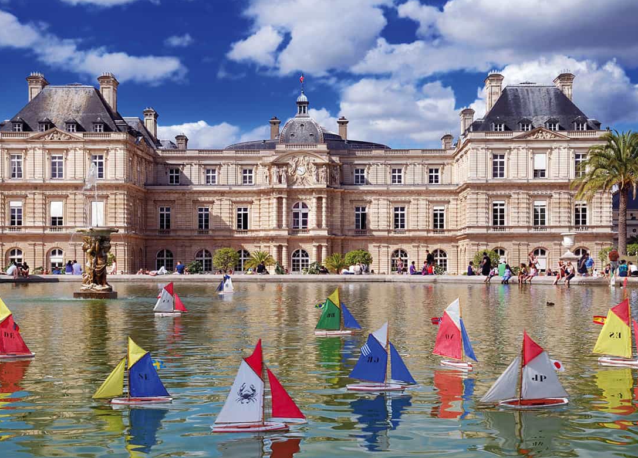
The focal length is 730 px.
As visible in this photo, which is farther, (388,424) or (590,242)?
(590,242)

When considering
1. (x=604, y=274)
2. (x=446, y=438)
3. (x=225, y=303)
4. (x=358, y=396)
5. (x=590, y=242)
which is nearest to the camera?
(x=446, y=438)

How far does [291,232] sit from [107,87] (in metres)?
21.5

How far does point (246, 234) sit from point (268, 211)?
2.99 meters

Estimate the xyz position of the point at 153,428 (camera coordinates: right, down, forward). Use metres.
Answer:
(-2.06, 2.49, 9.06)

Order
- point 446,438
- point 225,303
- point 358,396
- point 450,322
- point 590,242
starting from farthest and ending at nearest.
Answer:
point 590,242 > point 225,303 > point 450,322 > point 358,396 > point 446,438

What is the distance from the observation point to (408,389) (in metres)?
11.3

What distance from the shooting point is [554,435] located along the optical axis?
8.88m

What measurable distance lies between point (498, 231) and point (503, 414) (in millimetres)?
52765

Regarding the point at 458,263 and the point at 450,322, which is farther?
the point at 458,263

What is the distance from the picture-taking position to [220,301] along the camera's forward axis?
29.0 meters

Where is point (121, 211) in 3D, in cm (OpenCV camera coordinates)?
(-1644, -146, 6054)

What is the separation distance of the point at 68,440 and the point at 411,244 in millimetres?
59079

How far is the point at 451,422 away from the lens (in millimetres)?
9448

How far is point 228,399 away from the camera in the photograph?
8.73 m

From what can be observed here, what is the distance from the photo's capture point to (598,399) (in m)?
10.8

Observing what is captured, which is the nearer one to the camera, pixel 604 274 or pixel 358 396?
pixel 358 396

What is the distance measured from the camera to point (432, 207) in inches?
2633

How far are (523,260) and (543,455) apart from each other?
5466 cm

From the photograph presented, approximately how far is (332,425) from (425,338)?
7968 mm

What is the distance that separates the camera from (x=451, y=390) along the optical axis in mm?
11261

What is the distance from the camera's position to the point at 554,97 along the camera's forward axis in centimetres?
6304

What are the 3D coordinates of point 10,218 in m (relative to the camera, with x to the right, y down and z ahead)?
(-25.87, -0.89, 61.13)
